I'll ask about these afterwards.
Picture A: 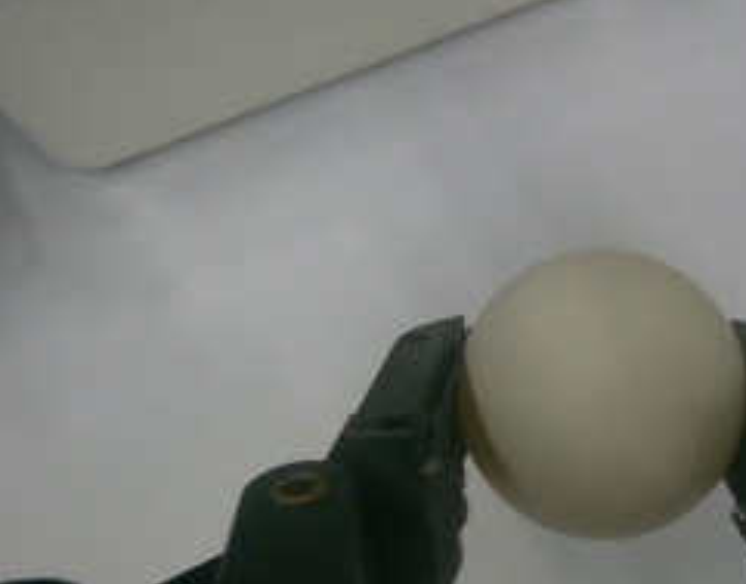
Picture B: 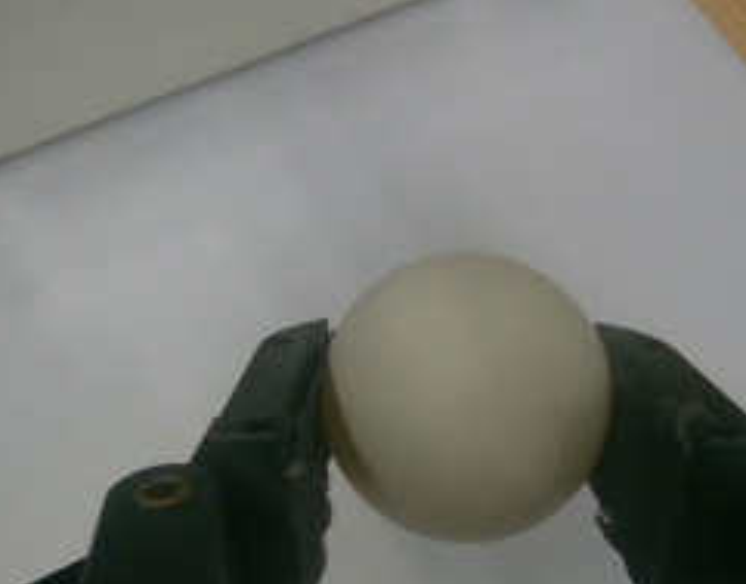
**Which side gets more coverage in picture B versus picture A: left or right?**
right

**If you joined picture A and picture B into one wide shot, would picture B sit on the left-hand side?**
no

